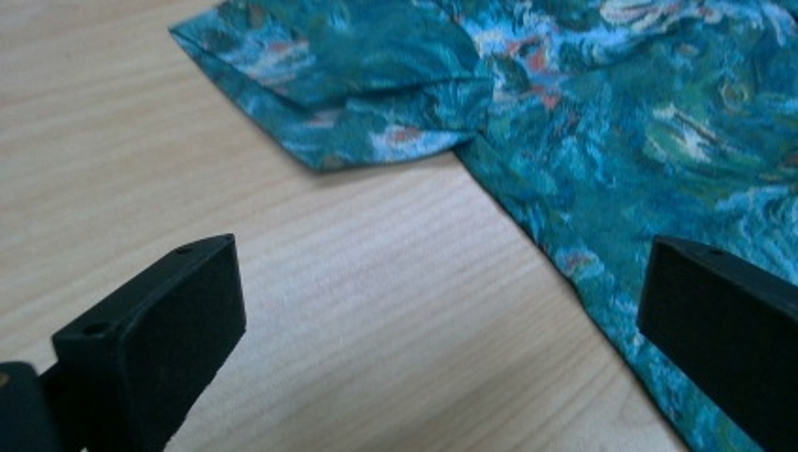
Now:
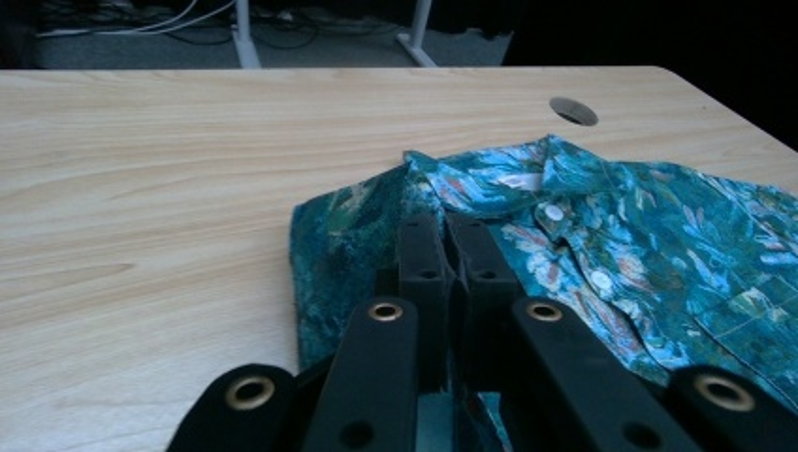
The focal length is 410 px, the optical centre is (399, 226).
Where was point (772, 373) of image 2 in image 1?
out of view
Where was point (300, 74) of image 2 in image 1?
out of view
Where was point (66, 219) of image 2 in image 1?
out of view
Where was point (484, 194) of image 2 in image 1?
out of view
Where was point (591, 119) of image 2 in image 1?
out of view
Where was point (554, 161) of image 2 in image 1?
out of view
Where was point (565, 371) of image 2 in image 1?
on the gripper
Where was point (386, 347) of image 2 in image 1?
on the gripper
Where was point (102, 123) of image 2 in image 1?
out of view
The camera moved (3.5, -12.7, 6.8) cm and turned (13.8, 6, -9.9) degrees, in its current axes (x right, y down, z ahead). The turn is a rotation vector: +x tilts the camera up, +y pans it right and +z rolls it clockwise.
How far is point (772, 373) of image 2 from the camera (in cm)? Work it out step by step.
Same point in image 1: out of view, so can't triangulate
Estimated depth ≈ 21.7 cm
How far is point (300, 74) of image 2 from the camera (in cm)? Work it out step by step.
Same point in image 1: out of view, so can't triangulate
Estimated depth ≈ 33.5 cm
